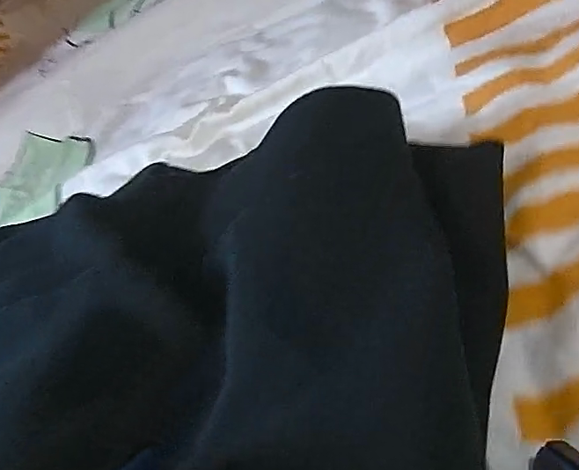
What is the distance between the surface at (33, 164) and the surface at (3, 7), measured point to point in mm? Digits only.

857

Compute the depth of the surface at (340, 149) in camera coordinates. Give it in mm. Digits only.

194

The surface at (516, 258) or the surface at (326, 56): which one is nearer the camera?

surface at (516, 258)

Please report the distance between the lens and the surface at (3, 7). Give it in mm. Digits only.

1210

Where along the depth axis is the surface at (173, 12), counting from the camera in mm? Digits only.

613

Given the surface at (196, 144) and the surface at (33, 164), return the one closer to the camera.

surface at (196, 144)

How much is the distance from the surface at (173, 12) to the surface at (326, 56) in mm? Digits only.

314

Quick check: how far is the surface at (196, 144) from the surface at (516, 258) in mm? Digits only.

225

